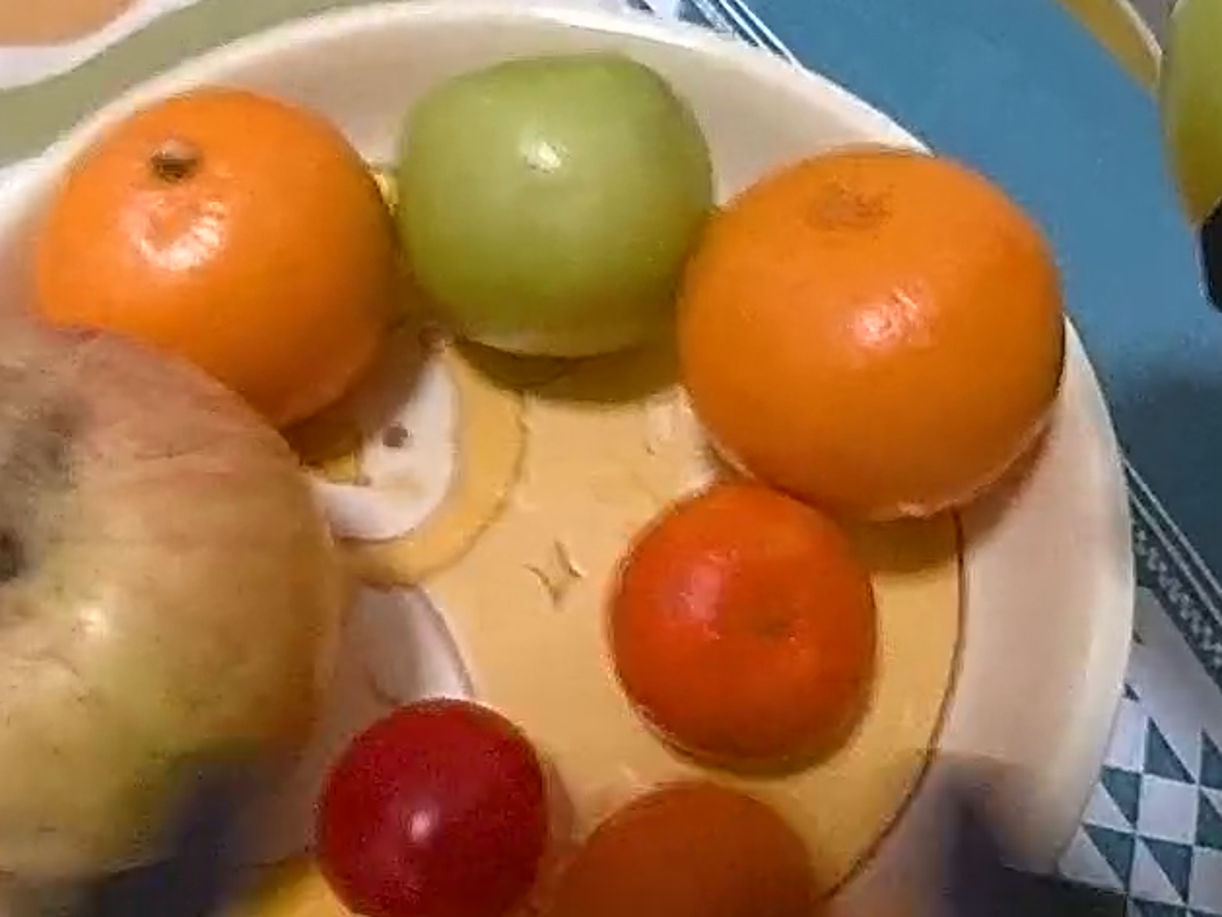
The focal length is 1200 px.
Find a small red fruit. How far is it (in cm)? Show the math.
Location: (432, 801)
Edges: (317, 819), (546, 819)
Span in the image = 546 - 317 = 229 px
Physical span ≈ 3.0 cm
Distance from the camera = focal length · physical span / span in the image = 1200 · 3.0 / 229 = 15.7 cm
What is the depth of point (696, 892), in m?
0.138
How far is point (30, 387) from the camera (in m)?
0.132
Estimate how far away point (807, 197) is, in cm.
17.0
